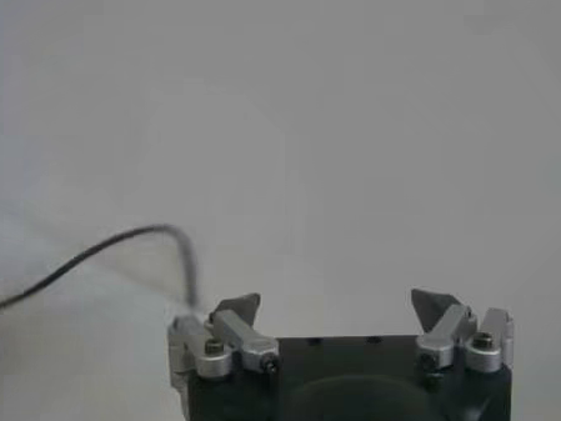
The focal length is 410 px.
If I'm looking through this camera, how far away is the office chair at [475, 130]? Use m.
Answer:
Office chair not found.
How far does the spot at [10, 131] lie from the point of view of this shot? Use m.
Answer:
About 0.502 meters.
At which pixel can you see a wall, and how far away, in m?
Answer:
[336, 306], 0.408 meters
